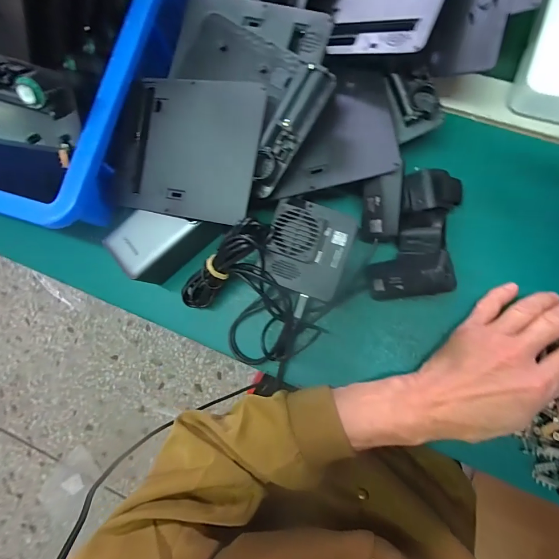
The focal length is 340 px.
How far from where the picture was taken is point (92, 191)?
0.29m

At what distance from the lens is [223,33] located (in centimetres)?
29.0

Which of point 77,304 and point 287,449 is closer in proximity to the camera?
point 287,449

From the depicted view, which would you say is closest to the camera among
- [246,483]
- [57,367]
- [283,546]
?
[283,546]

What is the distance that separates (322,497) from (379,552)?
87 millimetres

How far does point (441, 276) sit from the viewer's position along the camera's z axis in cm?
25.7

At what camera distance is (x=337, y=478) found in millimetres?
356

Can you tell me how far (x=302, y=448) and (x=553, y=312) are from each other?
22.5cm

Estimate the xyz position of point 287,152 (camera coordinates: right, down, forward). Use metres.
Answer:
(0.007, -0.102, 0.275)

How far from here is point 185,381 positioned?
1.11 metres

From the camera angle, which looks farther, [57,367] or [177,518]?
[57,367]

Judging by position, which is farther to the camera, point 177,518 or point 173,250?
point 173,250

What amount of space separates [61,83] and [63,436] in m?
1.25

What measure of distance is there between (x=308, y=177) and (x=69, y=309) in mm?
1203

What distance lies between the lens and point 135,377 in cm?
113.5

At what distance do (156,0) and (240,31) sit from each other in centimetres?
8.2

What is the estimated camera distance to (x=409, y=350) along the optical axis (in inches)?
12.32

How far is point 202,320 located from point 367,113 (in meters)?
0.24

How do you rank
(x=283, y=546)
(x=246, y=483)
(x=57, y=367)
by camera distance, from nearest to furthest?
(x=283, y=546) < (x=246, y=483) < (x=57, y=367)

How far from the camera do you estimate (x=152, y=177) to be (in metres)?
0.30

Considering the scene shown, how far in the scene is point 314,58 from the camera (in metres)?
0.27

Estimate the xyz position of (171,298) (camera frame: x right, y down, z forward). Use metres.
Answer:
(-0.109, 0.019, 0.348)

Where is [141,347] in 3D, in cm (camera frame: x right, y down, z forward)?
(-45.9, 22.5, 114.2)
